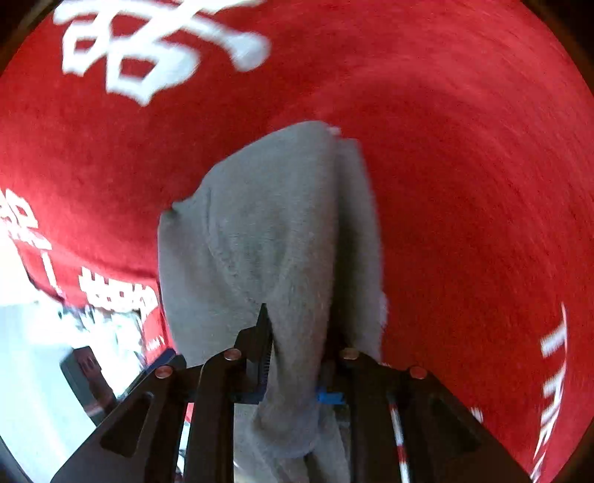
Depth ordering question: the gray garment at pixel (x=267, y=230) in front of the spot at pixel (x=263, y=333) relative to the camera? no
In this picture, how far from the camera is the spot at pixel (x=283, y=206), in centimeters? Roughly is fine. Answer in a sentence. The estimated depth of the spot at pixel (x=283, y=206) from the camera is 12 cm.
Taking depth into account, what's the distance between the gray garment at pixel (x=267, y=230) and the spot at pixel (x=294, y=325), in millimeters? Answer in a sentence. The segment joining the gray garment at pixel (x=267, y=230) and the spot at pixel (x=294, y=325) has a length of 61 mm.
